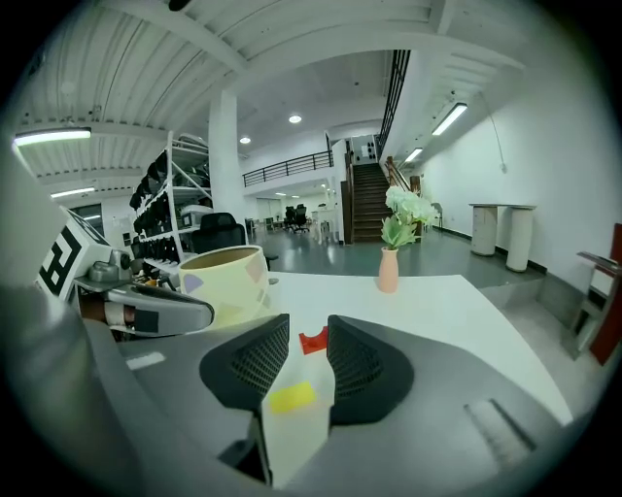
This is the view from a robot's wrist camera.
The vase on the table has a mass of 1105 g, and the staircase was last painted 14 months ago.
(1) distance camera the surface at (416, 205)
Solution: 27.8 centimeters.
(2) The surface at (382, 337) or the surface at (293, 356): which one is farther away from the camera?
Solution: The surface at (293, 356).
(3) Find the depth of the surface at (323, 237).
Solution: 351.5 centimeters.
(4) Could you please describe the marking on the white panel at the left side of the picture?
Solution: It has a bold, blocky black-and-white pattern that looks like a square fiducial marker.
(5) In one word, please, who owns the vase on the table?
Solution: Unknown
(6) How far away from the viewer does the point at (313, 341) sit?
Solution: 23.9 centimeters.
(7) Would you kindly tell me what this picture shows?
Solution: A fisheye view past a gripper's dark textured fingers shows a white table with a cup and a vase of flowers, in a large indoor space with shelves, chairs and a staircase.
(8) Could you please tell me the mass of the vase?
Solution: The vase has a mass of 1105 g.
